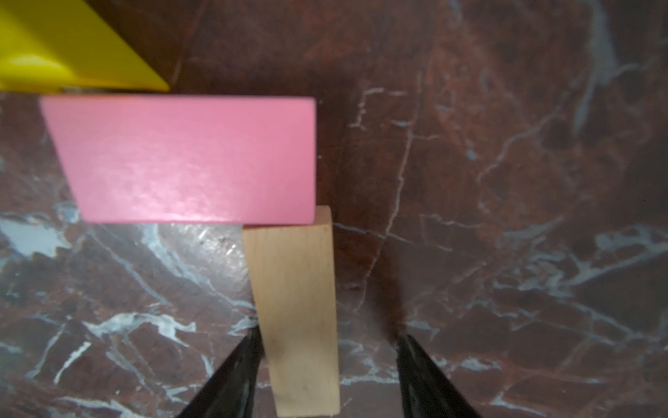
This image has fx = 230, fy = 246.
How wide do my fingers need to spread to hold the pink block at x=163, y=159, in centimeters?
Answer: 2.8 cm
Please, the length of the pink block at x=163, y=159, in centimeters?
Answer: 6.0 cm
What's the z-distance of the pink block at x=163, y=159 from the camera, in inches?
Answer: 2.2 in
